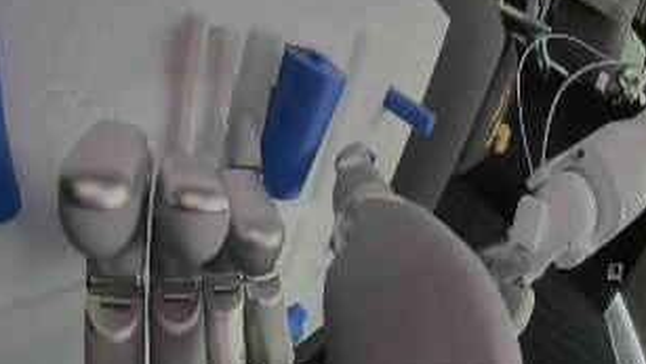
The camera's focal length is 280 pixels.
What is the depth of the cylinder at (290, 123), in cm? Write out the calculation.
Physical size ≈ 3.0 cm
Edge pixels: (266, 116), (324, 133)
Size in the image = √((324 - 266)² + (133 - 116)²) = 60 px
Distance from the camera = focal length × physical size / size in the image = 280 × 3.0 / 60 = 14.0 cm
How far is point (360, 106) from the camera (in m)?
0.207
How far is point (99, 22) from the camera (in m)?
0.078
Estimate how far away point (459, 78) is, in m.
0.362
